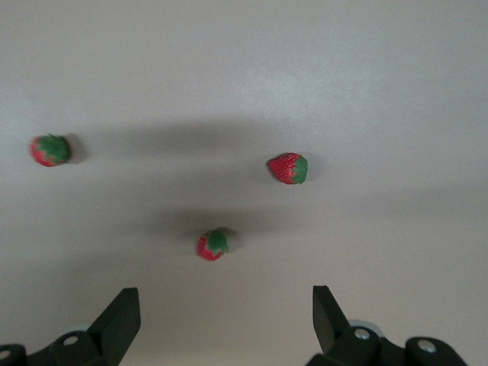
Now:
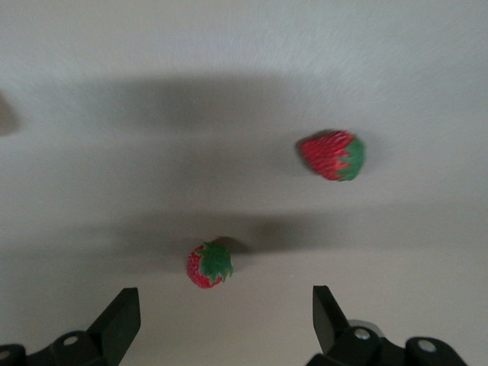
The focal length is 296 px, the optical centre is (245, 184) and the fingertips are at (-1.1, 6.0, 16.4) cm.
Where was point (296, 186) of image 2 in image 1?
[267, 189]
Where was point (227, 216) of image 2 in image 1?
[224, 211]
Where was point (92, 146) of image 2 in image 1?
[133, 168]
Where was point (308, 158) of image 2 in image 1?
[273, 171]
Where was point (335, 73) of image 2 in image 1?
[287, 118]
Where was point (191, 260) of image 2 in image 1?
[200, 241]
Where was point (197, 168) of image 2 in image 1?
[202, 180]
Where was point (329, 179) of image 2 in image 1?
[287, 183]
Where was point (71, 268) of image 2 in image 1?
[115, 253]
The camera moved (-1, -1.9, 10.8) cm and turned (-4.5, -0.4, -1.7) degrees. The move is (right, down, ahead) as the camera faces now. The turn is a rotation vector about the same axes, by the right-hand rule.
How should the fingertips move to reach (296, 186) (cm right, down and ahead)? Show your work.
Match in image 1: (267, 189)
Lens distortion: small
With the camera's turn undone = (267, 189) rotated by (4.5, 0.4, 1.7) degrees = (269, 166)
Disparity in x = 269 - 296 = -27 px
Pixels from centre = 269 - 245 = 24 px
Depth = (focal length × move right - pixels from centre × move ahead) / disparity = (296 × (-1) - 24 × 10.8) / (-27) = (-296 - 259.2) / (-27) = -555.2 / (-27) = 20.6 cm
Right of the camera = (x - centre x) × depth / focal length = (296 - 245) × 20.6 / 296 = 3.5 cm
Down from the camera = (y - centre y) × depth / focal length = (186 - 184) × 20.6 / 296 = 0.1 cm
From the fingertips = (right, down, depth) - fingertips = (3.5, 0.1, 20.6) - (-1.1, 6.0, 16.4) = (4.6, -5.9, 4.2) cm
Between the fingers? no
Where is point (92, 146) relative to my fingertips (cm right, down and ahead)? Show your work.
Match in image 1: (133, 168)
Lens distortion: small
With the camera's turn undone = (133, 168) rotated by (4.5, 0.4, 1.7) degrees = (135, 141)
Disparity in x = 135 - 92 = 43 px
Pixels from centre = 135 - 245 = -110 px
Depth = (focal length × move right - pixels from centre × move ahead) / disparity = (296 × (-1) - (-110) × 10.8) / 43 = (-296 - (-1188)) / 43 = 892 / 43 = 20.7 cm
Right of the camera ≈ -10.8 cm
Down from the camera ≈ -2.7 cm
From the fingertips = (right, down, depth) - fingertips = (-10.8, -2.7, 20.7) - (-1.1, 6.0, 16.4) = (-9.7, -8.7, 4.3) cm
Between the fingers? no
